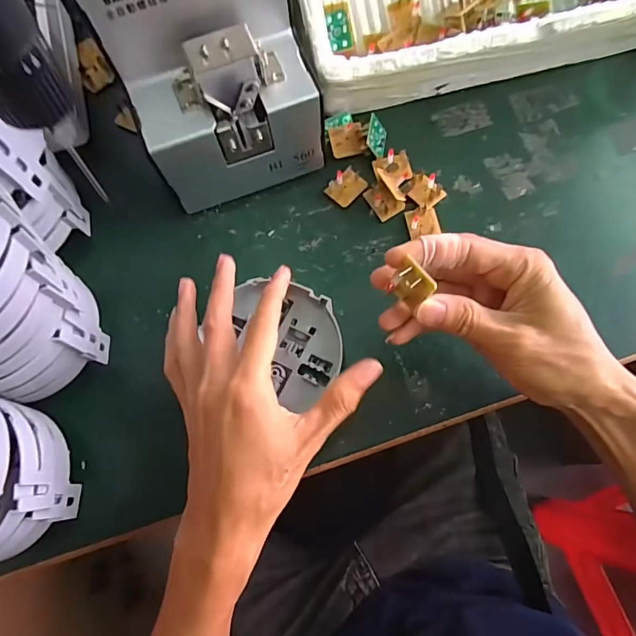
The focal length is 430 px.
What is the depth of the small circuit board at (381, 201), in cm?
34.9
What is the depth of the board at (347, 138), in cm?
36.6
